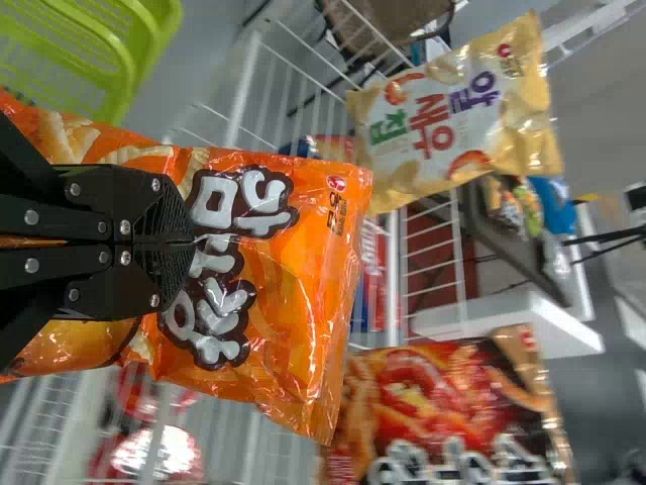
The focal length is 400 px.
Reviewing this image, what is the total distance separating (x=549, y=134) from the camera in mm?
418

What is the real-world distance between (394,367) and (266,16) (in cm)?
41.0

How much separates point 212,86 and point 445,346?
0.473m

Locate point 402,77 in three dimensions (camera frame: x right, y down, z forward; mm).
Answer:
(94, -206, 501)

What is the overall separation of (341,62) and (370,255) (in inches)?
83.96

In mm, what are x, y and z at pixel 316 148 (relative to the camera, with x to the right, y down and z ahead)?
(-15, -125, 540)

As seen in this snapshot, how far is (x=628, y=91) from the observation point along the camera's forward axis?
1640 millimetres

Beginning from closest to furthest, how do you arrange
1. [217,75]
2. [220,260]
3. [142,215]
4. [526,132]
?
[142,215]
[220,260]
[526,132]
[217,75]

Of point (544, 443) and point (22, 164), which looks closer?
point (22, 164)

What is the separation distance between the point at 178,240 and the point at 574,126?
211.3 cm

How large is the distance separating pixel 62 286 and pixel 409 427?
0.975 feet

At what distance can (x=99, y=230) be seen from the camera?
0.386 feet

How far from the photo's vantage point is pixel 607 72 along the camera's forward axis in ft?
5.327

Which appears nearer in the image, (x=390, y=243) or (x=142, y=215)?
(x=142, y=215)

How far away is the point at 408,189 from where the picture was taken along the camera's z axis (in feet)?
1.586

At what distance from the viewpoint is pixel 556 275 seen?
1.427m

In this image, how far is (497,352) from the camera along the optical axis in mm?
337

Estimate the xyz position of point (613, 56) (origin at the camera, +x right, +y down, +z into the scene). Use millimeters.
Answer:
(1146, -741, 1582)

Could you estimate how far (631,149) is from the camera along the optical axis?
71.41 inches

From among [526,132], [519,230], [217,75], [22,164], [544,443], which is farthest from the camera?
[519,230]

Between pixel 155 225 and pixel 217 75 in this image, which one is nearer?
pixel 155 225

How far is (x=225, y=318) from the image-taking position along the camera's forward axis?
0.580ft

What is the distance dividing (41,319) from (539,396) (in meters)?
0.344
